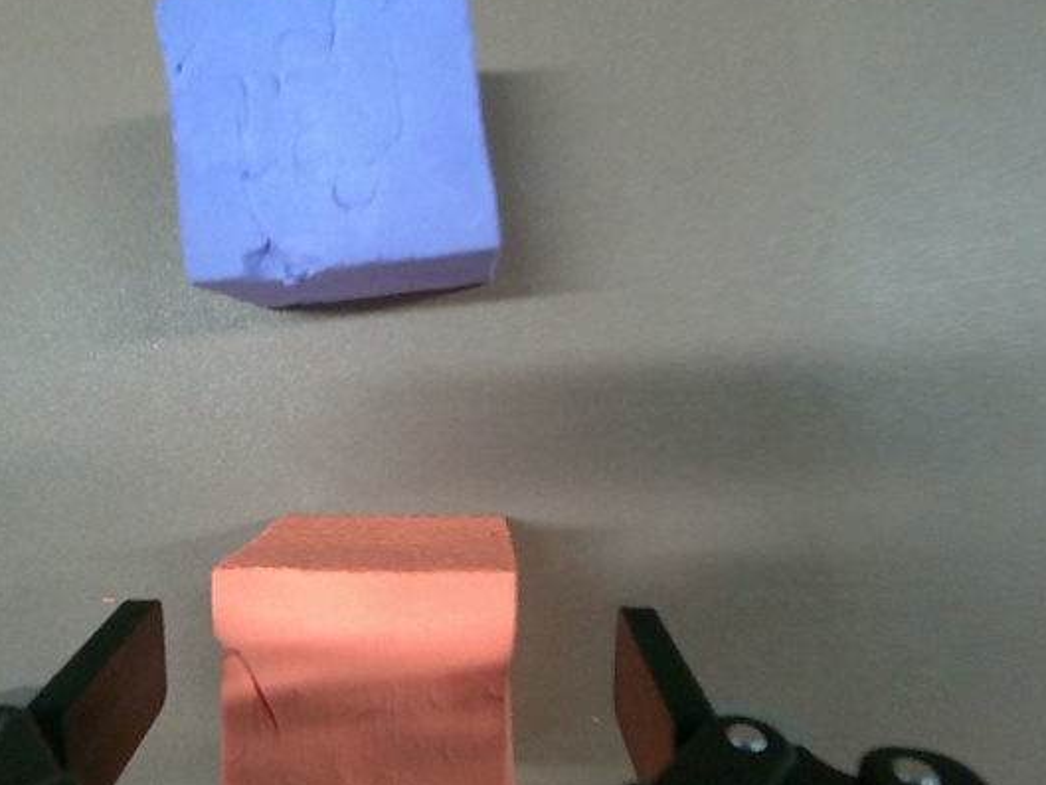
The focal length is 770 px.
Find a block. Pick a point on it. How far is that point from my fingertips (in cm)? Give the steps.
Where the fingertips would meet: at (391, 650), depth ~ 16.4 cm
Block: at (335, 163), depth ~ 14.7 cm
Forward = object depth - fingertip depth = 14.7 - 16.4 = -1.7 cm
Right of the fingertips ~ -1.0 cm
Down from the fingertips ~ -10.0 cm
Straight-line distance = sqrt(forward**2 + right**2 + down**2) = sqrt((-1.7)**2 + (-1.0)**2 + (-10.0)**2) = 10.2 cm
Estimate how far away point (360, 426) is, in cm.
20.5
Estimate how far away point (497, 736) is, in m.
0.14
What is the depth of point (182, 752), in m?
0.20
